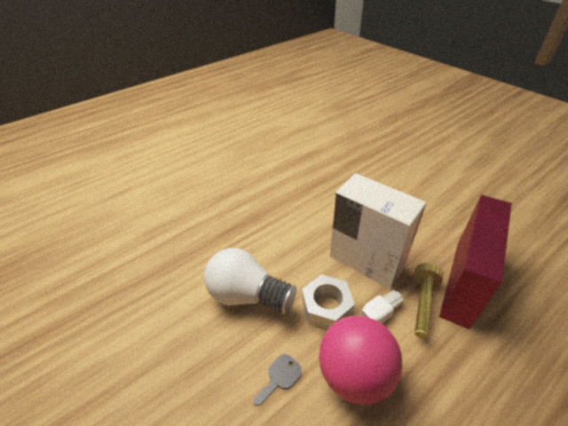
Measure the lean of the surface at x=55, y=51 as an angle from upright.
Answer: 0°
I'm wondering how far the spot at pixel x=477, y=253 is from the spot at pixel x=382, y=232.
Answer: 0.069 metres
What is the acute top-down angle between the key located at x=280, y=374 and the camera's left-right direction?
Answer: 46°
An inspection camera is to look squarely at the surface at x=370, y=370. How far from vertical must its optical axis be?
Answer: 37°
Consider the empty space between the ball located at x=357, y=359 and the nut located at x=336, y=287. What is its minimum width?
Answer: 0.008 metres
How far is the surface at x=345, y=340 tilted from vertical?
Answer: 65°
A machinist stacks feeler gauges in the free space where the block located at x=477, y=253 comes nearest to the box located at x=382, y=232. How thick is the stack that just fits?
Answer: 0.039 metres
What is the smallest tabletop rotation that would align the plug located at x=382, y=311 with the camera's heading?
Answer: 58°
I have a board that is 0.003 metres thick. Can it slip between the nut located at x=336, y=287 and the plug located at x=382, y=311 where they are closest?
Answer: yes
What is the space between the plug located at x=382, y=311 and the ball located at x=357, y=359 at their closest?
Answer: 0.017 metres
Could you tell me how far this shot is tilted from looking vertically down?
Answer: 46°
